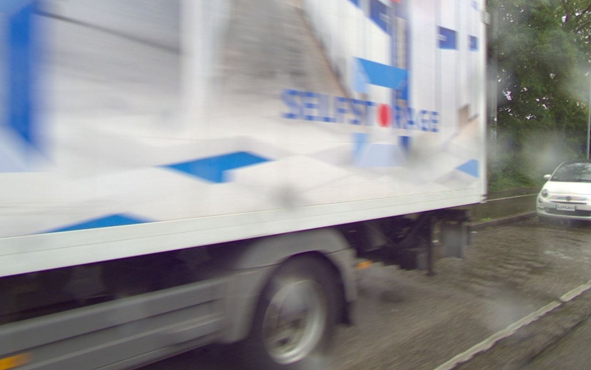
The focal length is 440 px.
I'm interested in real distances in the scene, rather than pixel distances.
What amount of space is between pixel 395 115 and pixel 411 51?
1.95 feet

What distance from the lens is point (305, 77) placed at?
289 cm

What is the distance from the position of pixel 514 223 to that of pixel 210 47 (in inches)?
402

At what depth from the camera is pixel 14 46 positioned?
67.6 inches

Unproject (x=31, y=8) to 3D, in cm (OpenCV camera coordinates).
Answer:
(-108, -69, 173)

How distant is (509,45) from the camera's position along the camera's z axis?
18188 mm

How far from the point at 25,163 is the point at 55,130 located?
180 millimetres

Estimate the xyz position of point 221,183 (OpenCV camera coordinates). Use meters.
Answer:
(-0.41, -0.01, 2.43)

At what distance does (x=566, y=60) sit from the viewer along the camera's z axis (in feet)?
61.3

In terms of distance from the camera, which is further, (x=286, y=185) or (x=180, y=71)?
(x=286, y=185)

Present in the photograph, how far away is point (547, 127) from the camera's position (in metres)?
26.9

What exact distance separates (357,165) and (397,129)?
0.60 meters

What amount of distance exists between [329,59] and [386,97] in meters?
0.74

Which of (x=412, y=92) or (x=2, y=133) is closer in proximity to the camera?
(x=2, y=133)

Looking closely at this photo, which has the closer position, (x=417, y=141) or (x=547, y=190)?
(x=417, y=141)

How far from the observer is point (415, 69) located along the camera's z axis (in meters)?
3.80

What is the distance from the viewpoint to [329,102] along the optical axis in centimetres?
307

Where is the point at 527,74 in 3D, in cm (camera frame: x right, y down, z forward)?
(985, -451, 1892)

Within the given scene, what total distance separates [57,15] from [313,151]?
169 centimetres

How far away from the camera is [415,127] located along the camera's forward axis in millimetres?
3800

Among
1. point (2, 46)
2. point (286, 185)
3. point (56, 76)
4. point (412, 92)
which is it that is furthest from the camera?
point (412, 92)

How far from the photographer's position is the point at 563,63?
1843 centimetres

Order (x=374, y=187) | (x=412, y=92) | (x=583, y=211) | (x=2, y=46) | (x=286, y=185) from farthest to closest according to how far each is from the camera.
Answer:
(x=583, y=211) > (x=412, y=92) > (x=374, y=187) > (x=286, y=185) > (x=2, y=46)
